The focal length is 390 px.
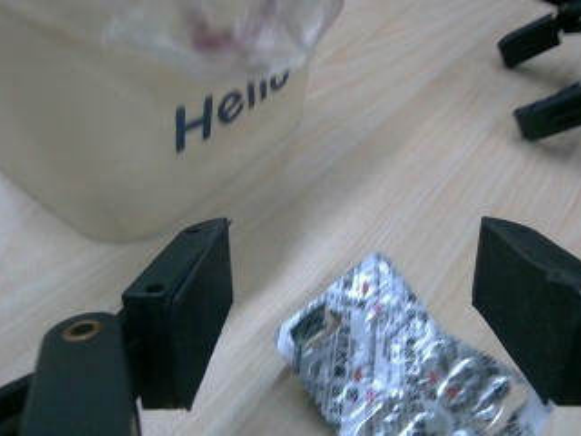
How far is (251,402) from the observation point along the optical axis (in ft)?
0.450

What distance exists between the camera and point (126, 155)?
13.8 centimetres

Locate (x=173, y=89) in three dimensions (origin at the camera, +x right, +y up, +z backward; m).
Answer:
(-0.038, 0.043, -0.134)

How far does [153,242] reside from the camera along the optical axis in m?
0.176

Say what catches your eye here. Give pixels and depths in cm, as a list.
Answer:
- cream bin [77, 137]: 12.6 cm
- foil packet [393, 364]: 13.8 cm

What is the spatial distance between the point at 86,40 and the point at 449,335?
0.484ft

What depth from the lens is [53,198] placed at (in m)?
0.164

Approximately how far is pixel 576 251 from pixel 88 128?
0.220m

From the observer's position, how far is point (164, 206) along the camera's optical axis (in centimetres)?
16.8

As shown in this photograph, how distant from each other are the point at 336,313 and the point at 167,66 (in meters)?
0.099

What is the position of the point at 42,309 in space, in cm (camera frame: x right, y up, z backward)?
(-9.2, -3.4, -15.4)

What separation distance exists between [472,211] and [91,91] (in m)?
0.177

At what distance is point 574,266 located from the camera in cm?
7.0

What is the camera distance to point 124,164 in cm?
14.0

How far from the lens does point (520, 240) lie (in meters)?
0.082

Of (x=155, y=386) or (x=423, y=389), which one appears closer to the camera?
(x=155, y=386)

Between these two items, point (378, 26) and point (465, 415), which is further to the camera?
point (378, 26)

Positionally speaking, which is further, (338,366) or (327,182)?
(327,182)
